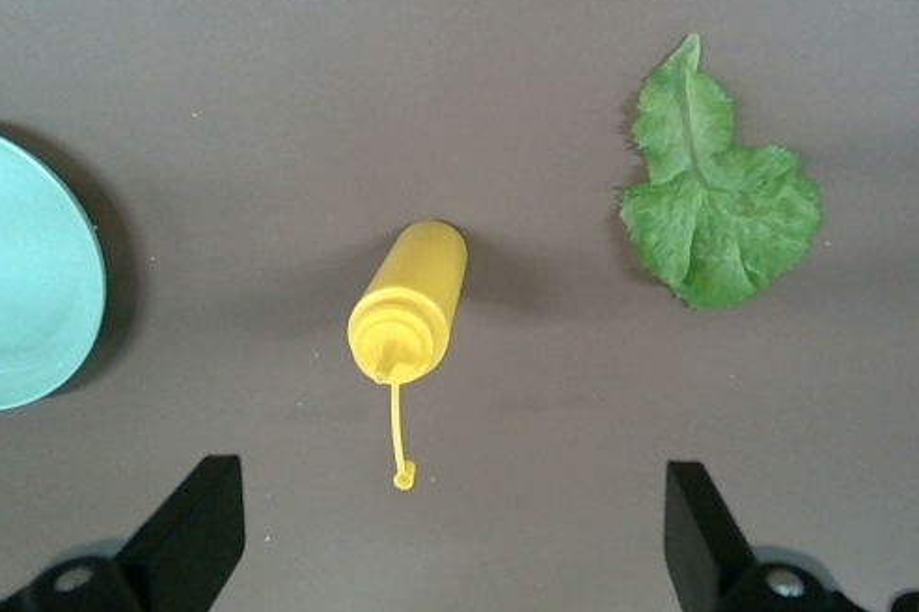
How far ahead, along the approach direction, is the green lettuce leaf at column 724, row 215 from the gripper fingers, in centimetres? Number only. 29.4
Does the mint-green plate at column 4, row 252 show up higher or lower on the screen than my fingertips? higher
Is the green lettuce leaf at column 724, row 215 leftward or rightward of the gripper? right
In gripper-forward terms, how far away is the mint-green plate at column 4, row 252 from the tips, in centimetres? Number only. 31.5
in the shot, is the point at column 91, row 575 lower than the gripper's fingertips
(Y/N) Y
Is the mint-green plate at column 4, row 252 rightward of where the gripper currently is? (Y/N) N
